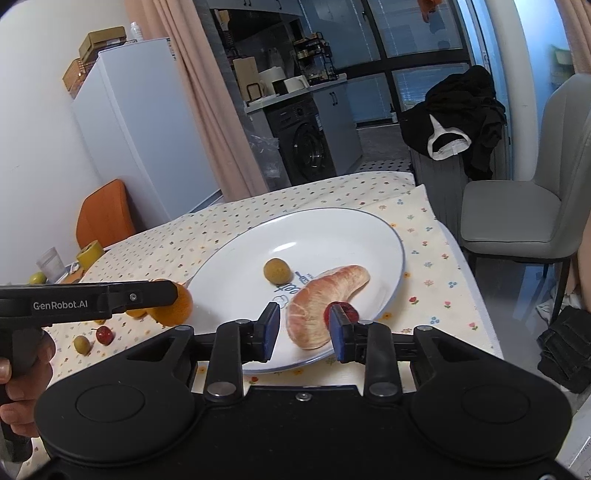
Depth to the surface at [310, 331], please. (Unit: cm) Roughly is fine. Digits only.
20
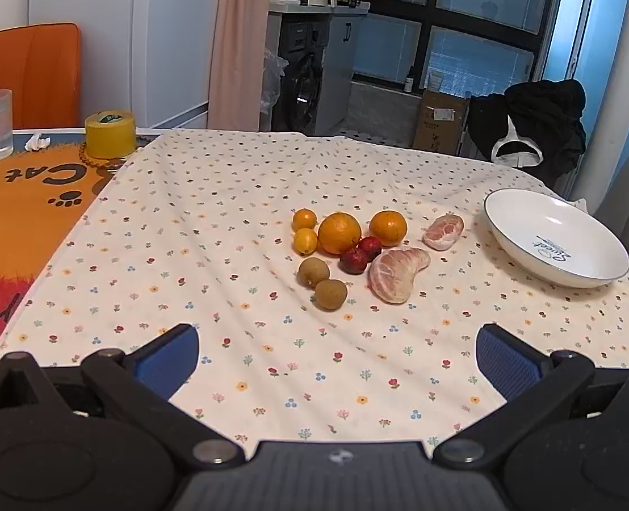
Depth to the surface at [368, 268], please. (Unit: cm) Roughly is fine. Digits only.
42
